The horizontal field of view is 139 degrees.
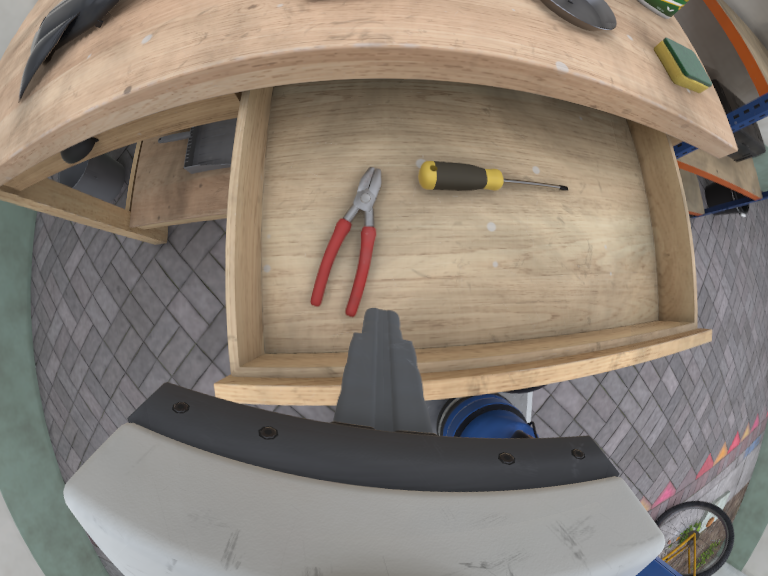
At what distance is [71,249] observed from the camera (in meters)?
1.008

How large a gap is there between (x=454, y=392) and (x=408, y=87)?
382 millimetres

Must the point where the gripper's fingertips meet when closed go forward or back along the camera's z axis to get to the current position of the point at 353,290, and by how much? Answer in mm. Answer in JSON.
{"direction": "forward", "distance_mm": 137}

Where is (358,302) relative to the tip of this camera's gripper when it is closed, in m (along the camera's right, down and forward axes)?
(-0.025, -0.009, 0.138)

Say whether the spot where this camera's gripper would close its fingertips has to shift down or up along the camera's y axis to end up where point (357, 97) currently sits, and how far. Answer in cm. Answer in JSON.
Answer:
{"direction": "up", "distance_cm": 27.8}

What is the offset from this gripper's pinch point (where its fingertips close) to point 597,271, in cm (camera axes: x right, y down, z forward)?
(30.3, -4.8, 16.8)

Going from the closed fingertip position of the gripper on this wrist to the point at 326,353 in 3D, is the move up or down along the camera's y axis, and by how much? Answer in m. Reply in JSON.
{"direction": "down", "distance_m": 0.049}

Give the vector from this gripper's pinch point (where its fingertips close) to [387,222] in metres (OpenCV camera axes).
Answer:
(0.007, -0.101, 0.155)

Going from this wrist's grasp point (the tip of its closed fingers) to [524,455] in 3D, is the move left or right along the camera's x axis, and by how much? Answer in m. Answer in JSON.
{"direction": "right", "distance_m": 0.039}

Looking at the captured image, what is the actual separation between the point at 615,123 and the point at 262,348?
64.8 cm

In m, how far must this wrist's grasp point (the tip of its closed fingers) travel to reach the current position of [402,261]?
0.165

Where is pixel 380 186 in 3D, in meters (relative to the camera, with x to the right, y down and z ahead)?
(-0.004, -0.116, 0.350)

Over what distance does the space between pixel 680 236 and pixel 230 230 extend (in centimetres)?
59.8

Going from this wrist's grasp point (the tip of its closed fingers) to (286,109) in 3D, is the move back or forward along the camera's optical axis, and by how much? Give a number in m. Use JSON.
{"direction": "forward", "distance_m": 0.154}

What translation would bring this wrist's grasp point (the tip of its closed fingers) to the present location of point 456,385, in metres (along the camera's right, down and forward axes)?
(0.064, 0.057, 0.046)

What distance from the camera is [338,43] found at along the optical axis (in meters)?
0.205

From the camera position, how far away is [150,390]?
101.4 centimetres

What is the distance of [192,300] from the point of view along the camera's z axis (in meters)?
1.041

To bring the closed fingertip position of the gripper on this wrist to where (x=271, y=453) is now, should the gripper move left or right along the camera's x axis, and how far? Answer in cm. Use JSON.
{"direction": "left", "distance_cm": 2.1}

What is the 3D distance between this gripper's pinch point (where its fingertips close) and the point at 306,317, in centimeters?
16.9
